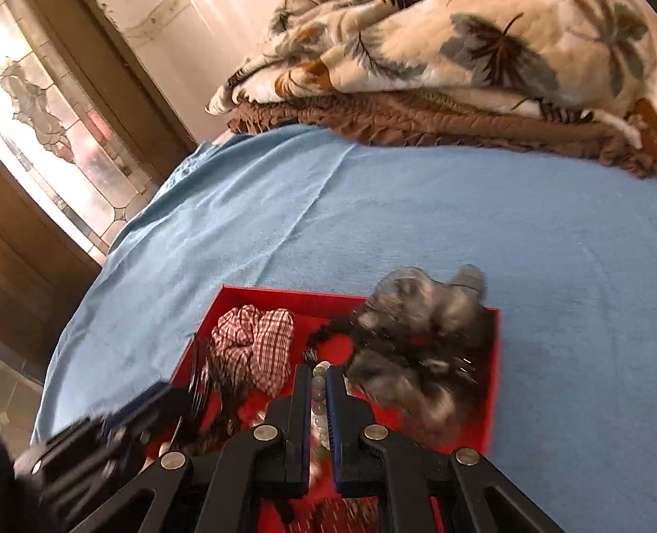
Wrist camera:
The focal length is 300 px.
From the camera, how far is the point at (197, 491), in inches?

2 in.

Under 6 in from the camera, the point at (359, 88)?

No.

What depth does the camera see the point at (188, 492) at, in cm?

5 cm.

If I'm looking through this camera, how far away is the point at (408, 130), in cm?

41 cm.

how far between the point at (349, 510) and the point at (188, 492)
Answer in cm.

11 cm.

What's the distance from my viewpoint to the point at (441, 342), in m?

0.16 m.

